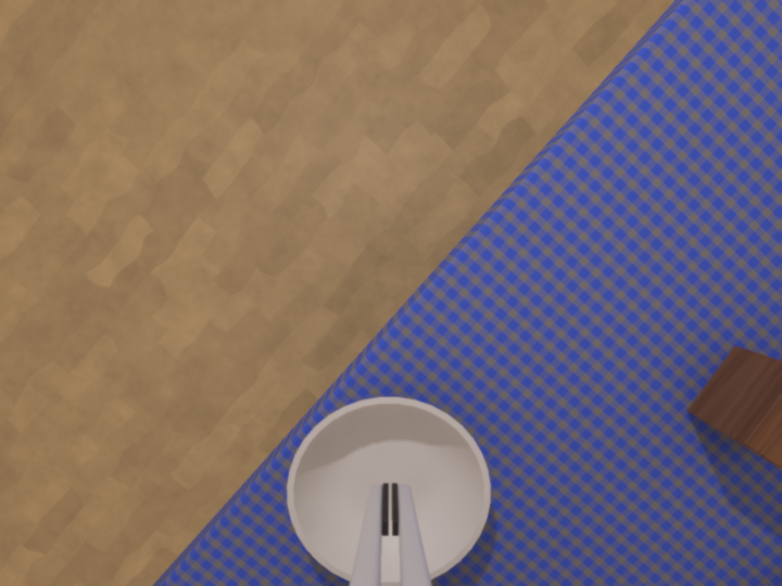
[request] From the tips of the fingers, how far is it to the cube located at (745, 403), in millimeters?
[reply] Approximately 169 mm.
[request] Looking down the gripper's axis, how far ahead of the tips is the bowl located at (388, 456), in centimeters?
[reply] Approximately 7.4 cm.
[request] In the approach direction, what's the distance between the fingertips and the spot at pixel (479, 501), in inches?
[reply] Approximately 2.1 in.
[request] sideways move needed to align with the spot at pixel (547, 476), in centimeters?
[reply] 8.2 cm to the right.
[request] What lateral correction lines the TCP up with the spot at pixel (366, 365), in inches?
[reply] 0.5 in to the left.
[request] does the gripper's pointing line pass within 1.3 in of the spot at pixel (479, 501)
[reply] No.
